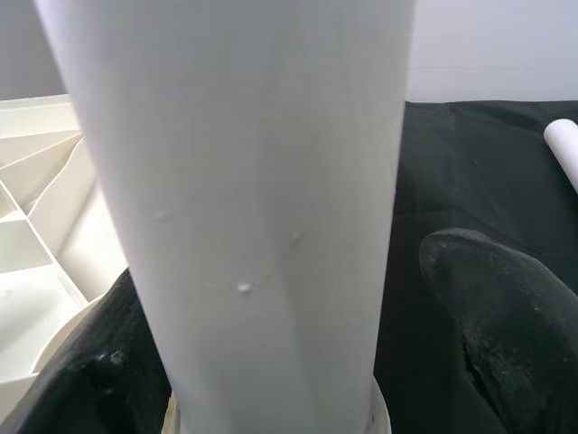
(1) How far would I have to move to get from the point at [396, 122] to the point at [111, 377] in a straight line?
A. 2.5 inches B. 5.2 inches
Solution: A
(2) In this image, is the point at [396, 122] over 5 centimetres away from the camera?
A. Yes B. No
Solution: A
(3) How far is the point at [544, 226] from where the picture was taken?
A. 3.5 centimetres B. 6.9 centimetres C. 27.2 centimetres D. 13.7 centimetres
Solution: C
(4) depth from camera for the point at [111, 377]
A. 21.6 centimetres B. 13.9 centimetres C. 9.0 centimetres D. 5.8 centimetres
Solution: D
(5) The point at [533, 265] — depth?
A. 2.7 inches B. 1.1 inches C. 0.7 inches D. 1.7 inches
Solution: A
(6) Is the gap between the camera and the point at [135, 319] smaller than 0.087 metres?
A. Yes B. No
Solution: A
